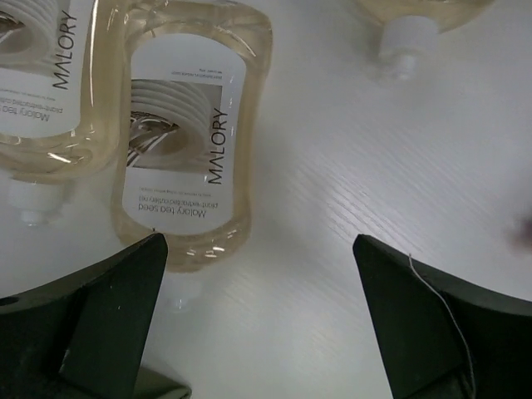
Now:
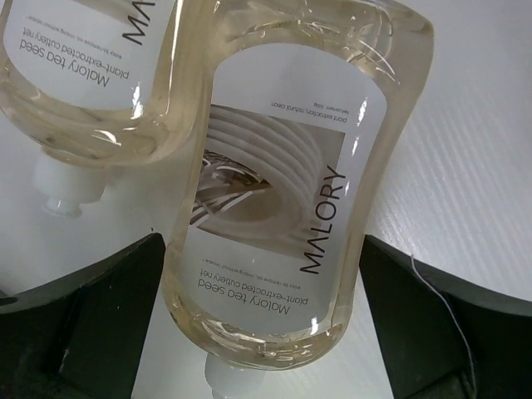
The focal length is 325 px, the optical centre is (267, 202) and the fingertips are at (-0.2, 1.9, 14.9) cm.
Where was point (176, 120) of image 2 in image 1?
[103, 136]
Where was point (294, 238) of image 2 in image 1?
[200, 160]
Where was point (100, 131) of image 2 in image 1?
[50, 153]
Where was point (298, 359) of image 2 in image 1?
[220, 256]
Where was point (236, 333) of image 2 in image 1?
[171, 239]
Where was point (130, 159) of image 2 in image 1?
[77, 168]
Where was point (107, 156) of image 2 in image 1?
[58, 168]
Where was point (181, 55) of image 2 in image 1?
[97, 91]
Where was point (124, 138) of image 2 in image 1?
[68, 154]
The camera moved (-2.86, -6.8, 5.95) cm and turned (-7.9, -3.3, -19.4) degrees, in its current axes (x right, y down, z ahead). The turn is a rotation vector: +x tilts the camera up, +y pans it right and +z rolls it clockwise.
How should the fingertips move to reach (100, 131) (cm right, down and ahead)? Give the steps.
In image 1: (50, 153)
Lens distortion: small
With the camera's turn undone = (50, 153) rotated by (7.9, 3.3, 19.4) degrees = (103, 41)
Shift in y = 41 - 131 = -90 px
Pixels from centre = 41 - 202 = -161 px
Depth = (focal length · move down - pixels from centre · move ahead) / shift = (325 · (-6.8) - (-161) · 5.95) / (-90) = (-2210 - (-957.95)) / (-90) = -1252.05 / (-90) = 13.9 cm
Right of the camera = (x - centre x) · depth / focal length = (100 - 267) · 13.9 / 325 = -7.1 cm
Down from the camera = (y - centre y) · depth / focal length = (131 - 202) · 13.9 / 325 = -3.0 cm
From the fingertips = (right, down, depth) - fingertips = (-7.1, -3.0, 13.9) - (-0.2, 1.9, 14.9) = (-6.9, -4.9, -1.0) cm
Between the fingers? no
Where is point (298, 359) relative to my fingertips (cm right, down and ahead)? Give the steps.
In image 1: (220, 256)
Lens distortion: small
With the camera's turn undone = (220, 256) rotated by (7.9, 3.3, 19.4) degrees = (232, 196)
Shift in y = 196 - 359 = -163 px
Pixels from centre = 196 - 202 = -6 px
Depth = (focal length · move down - pixels from centre · move ahead) / shift = (325 · (-6.8) - (-6) · 5.95) / (-163) = (-2210 - (-35.7)) / (-163) = -2174.3 / (-163) = 13.3 cm
Right of the camera = (x - centre x) · depth / focal length = (298 - 267) · 13.3 / 325 = 1.3 cm
Down from the camera = (y - centre y) · depth / focal length = (359 - 202) · 13.3 / 325 = 6.4 cm
From the fingertips = (right, down, depth) - fingertips = (1.3, 6.4, 13.3) - (-0.2, 1.9, 14.9) = (1.5, 4.5, -1.6) cm
Between the fingers? maybe
